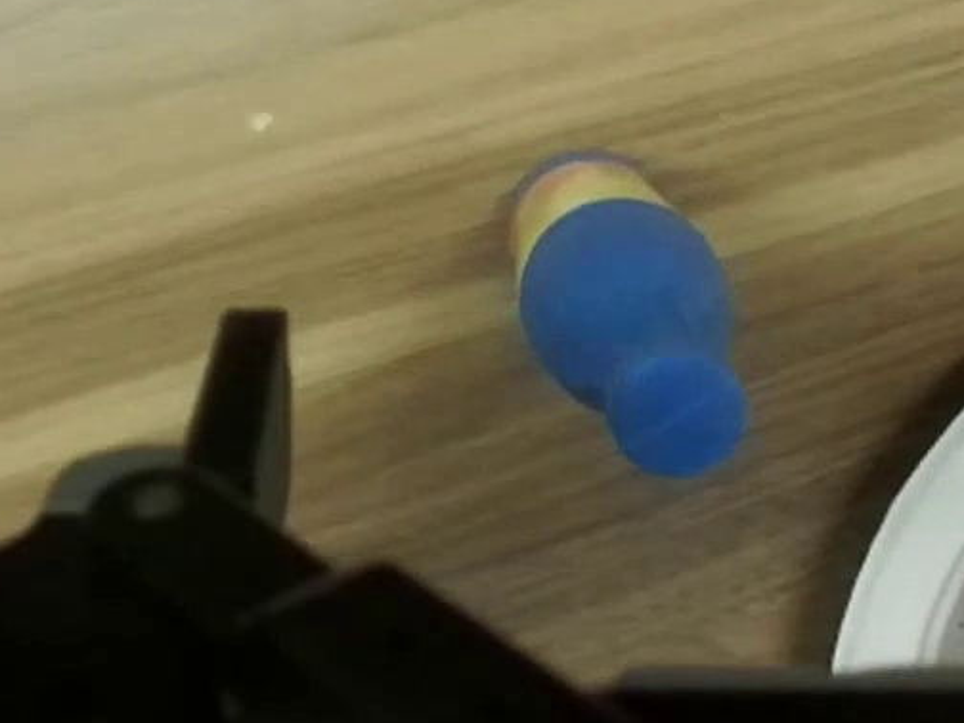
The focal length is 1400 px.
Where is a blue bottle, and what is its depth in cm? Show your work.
Location: (622, 285)
Edges: (558, 382), (705, 242)
Span in pixels = sqrt((705 - 558)^2 + (382 - 242)^2) = 203 px
Actual span ≈ 3.1 cm
Depth = focal length * actual span / span in pixels = 1400 * 3.1 / 203 = 21.4 cm
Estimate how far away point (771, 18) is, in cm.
27.4
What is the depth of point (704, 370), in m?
0.172
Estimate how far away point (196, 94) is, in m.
0.279
